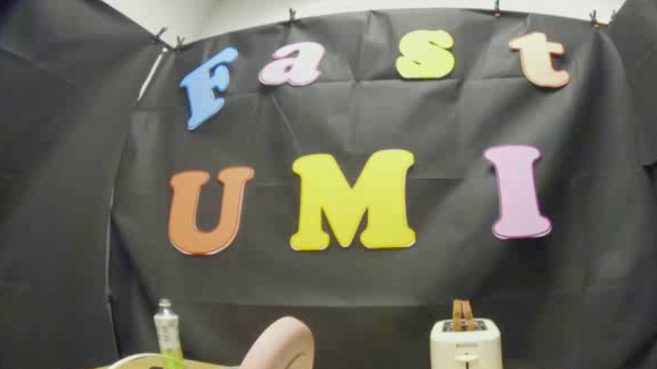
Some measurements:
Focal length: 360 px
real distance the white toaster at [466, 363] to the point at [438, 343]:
59 mm
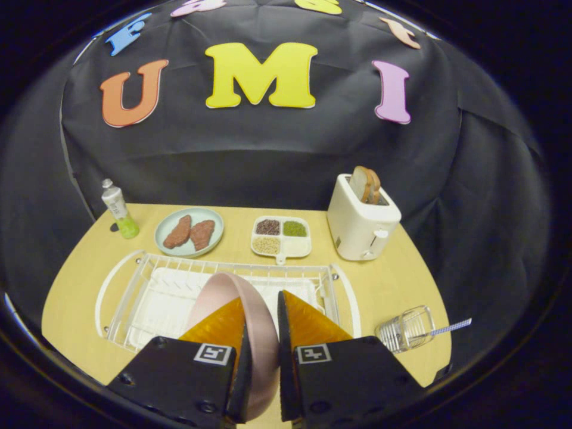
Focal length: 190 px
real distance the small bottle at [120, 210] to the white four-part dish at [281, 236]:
461 mm
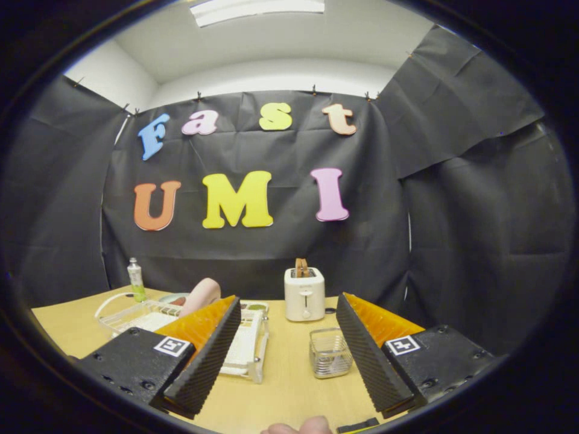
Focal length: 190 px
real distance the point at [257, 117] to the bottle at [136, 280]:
1107 mm
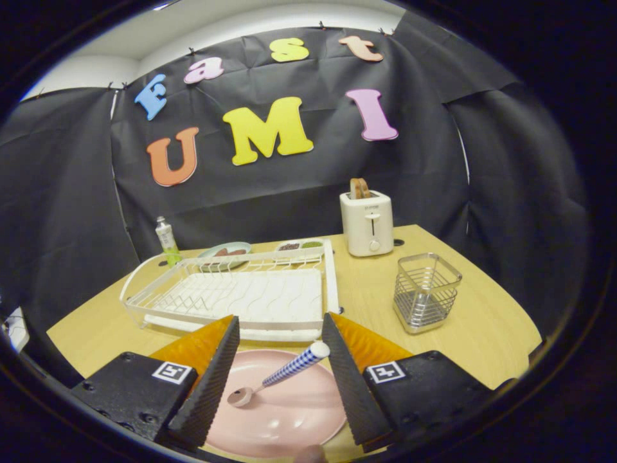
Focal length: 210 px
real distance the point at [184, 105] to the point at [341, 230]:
1004 mm
